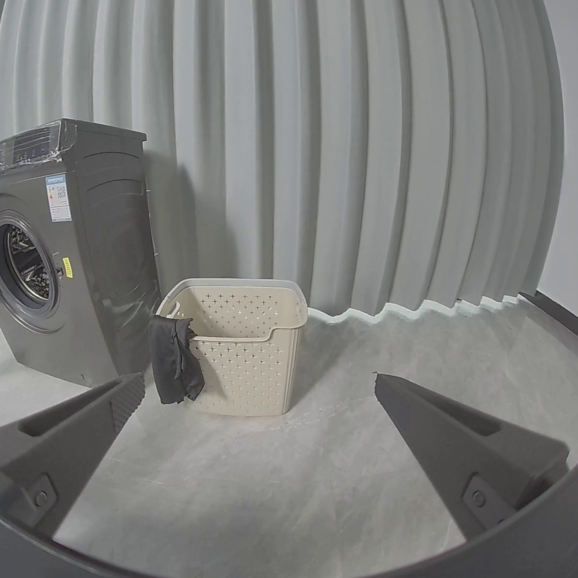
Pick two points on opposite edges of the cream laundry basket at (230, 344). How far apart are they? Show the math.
Actual span ≈ 42.4 cm
Endpoints: (228, 414), (233, 278)
Span in pixels = sqrt((233 - 228)^2 + (414 - 278)^2) = 136 px
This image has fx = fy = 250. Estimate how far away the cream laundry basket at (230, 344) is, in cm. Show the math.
Depth = focal length * actual span / span in pixels = 250 * 42.4 / 136 = 77.9 cm
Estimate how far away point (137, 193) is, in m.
0.81
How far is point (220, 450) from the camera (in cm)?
56.9
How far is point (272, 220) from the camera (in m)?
1.07
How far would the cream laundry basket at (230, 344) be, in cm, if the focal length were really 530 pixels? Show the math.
Depth = focal length * actual span / span in pixels = 530 * 42.4 / 136 = 165.2 cm
